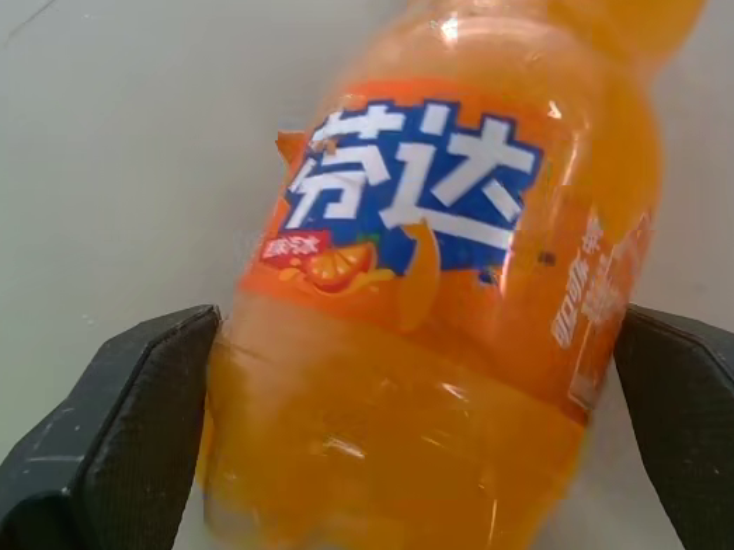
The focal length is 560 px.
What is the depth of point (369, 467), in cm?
7.5
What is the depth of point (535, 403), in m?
0.075
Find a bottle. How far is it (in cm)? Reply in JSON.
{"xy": [413, 352], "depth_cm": 7.5}
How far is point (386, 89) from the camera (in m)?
0.088
